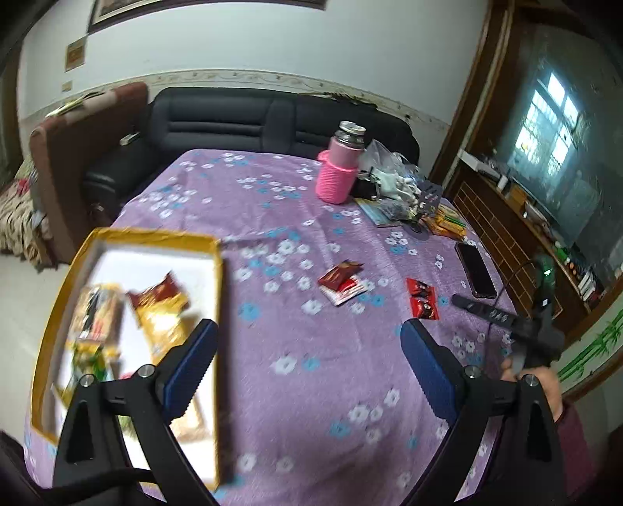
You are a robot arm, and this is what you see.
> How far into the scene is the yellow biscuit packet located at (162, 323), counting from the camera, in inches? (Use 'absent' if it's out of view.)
About 8.4 inches.
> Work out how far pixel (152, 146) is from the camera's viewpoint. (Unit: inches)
About 44.6 inches.
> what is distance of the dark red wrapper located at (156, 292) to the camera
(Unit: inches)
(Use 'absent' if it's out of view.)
About 9.6 inches.
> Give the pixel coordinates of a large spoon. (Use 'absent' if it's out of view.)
absent
